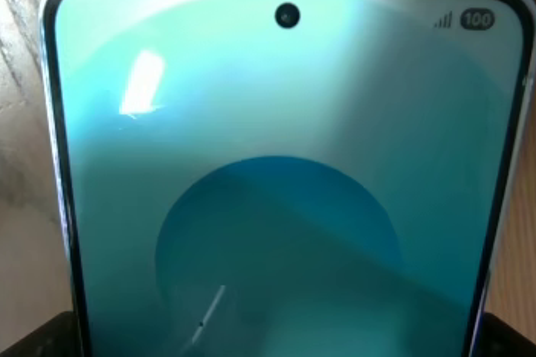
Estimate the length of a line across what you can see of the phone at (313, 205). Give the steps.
Physical span ≈ 7.1 cm
Opposite edges: (60, 205), (503, 205)
Apparent span = 503 - 60 = 443 px
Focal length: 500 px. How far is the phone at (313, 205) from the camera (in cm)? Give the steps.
Distance = focal length × physical span / apparent span = 500 × 7.1 / 443 = 8.0 cm
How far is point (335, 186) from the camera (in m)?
0.078
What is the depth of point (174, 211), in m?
0.080
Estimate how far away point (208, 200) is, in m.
0.079
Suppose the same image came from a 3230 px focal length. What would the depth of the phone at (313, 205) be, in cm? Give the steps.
Distance = focal length × physical span / apparent span = 3230 × 7.1 / 443 = 51.8 cm
